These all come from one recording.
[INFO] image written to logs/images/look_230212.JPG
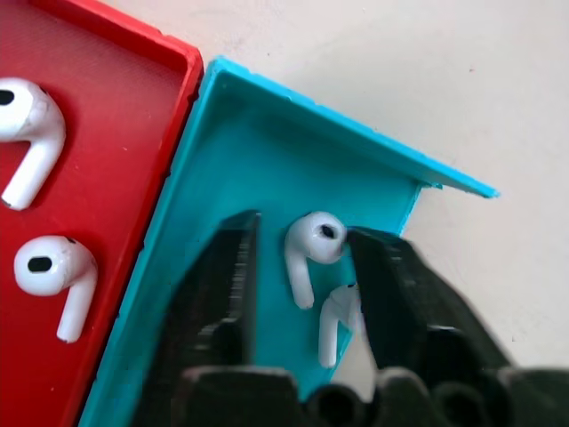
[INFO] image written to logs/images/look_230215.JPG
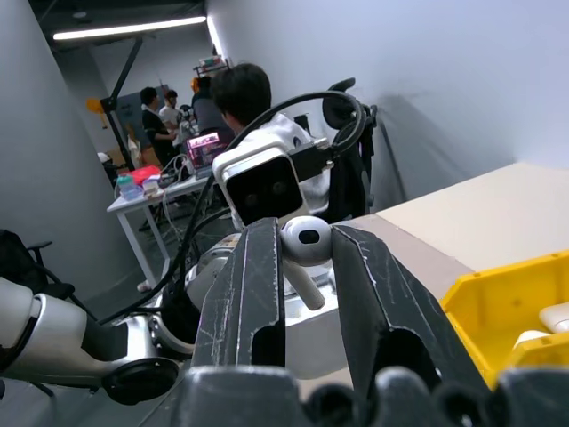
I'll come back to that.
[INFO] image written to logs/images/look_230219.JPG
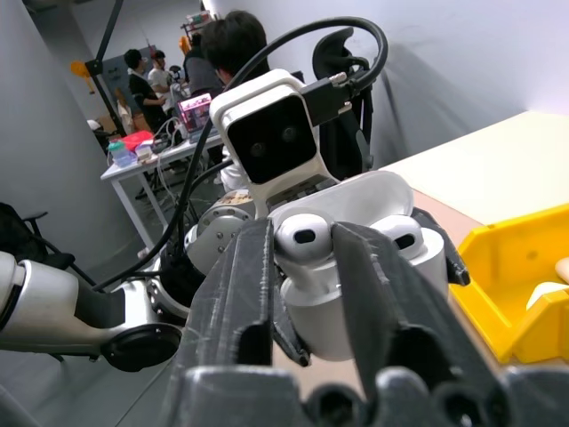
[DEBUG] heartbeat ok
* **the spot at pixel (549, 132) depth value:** 676 mm.
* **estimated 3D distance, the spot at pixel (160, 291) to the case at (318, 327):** 203 mm.
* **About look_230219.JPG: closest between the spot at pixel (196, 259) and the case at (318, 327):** The case at (318, 327).
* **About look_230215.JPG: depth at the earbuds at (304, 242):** 101 mm.
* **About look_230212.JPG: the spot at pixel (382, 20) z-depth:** 119 mm.
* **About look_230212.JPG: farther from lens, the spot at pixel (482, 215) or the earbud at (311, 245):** The spot at pixel (482, 215).
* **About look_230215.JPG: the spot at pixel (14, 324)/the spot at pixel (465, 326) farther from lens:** The spot at pixel (465, 326).
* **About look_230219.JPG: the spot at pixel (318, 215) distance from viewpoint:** 108 mm.
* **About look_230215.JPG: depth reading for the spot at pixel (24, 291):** 273 mm.
